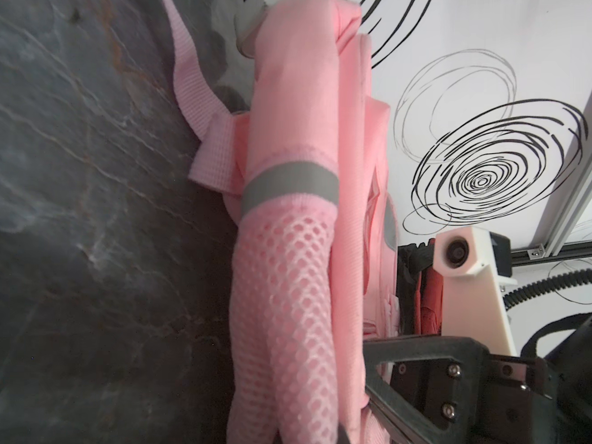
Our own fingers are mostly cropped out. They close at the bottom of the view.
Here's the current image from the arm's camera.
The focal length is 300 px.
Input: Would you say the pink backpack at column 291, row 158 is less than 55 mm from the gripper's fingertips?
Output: no
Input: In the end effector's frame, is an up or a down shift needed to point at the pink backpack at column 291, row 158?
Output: up
